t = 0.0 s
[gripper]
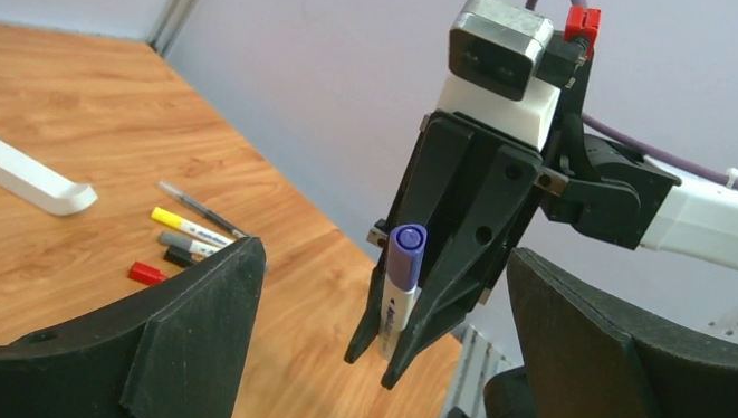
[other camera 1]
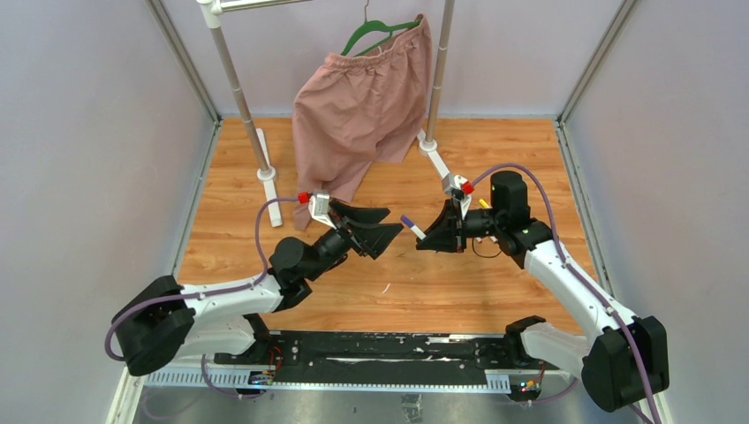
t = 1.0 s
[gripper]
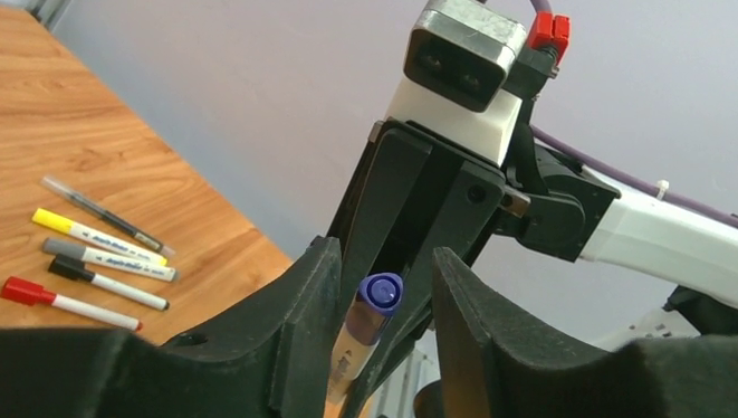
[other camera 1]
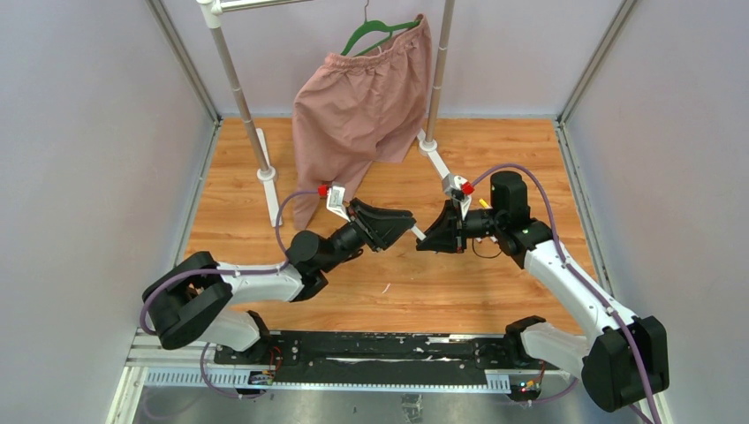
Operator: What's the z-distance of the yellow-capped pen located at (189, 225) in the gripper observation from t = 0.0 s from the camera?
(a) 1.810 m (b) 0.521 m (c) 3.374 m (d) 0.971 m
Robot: (b)
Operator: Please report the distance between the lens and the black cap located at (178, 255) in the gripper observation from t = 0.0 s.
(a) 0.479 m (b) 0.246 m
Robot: (a)
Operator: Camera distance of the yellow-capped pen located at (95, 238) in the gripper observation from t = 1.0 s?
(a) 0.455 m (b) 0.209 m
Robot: (a)
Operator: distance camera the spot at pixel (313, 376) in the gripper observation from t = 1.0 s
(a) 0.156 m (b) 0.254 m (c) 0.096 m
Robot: (c)
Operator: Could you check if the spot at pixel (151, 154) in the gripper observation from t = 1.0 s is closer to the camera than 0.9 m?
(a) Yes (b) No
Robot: (a)
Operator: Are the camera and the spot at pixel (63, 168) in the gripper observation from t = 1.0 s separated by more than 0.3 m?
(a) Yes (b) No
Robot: (a)
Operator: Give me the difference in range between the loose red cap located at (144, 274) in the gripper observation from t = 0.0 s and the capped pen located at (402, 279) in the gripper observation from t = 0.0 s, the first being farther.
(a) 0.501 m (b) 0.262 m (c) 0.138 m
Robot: (b)
